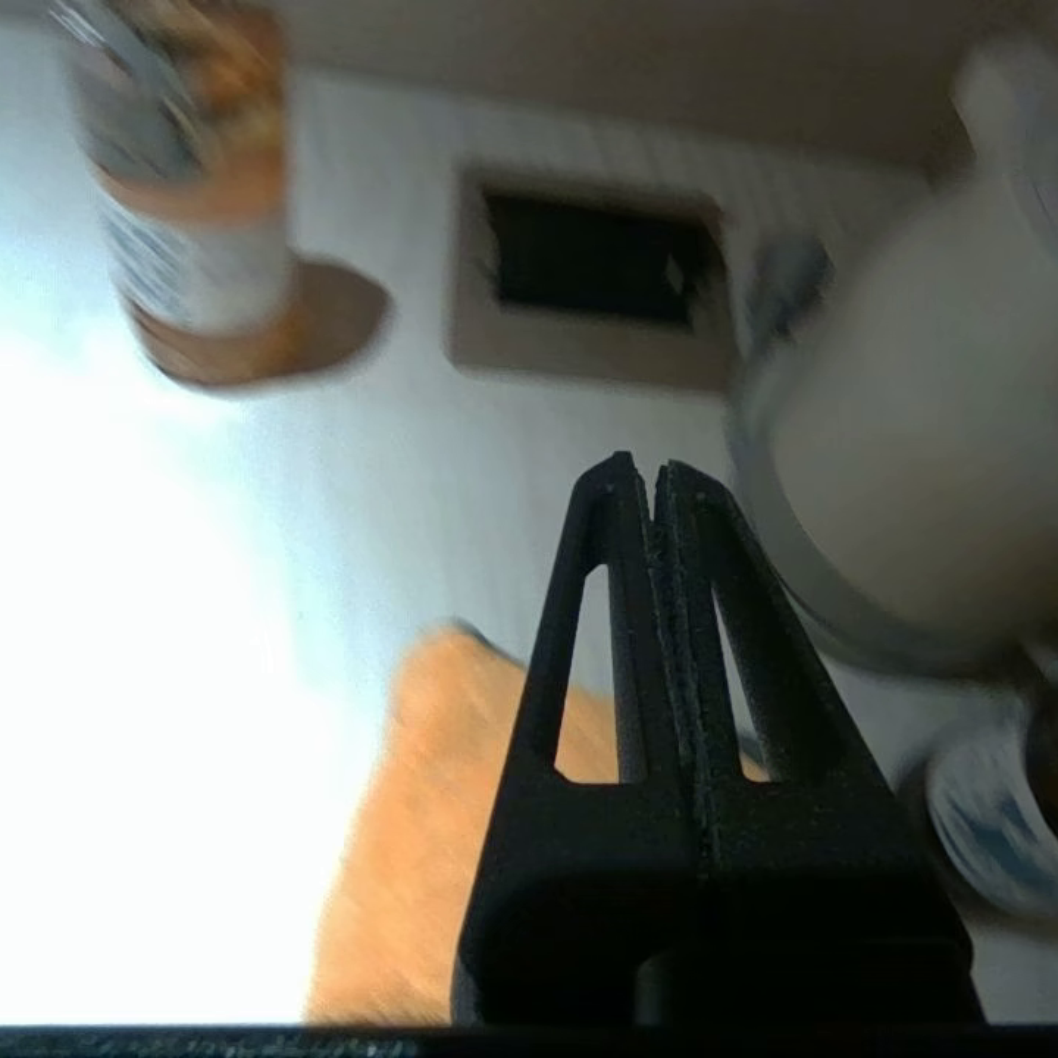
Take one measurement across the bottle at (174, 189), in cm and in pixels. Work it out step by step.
Actual span: about 6.1 cm
Edges: (101, 195), (287, 182)
Span in pixels = sqrt((287 - 101)^2 + (195 - 182)^2) = 186 px
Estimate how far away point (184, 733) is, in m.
0.326
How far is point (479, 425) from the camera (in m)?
0.416
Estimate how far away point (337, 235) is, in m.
0.456
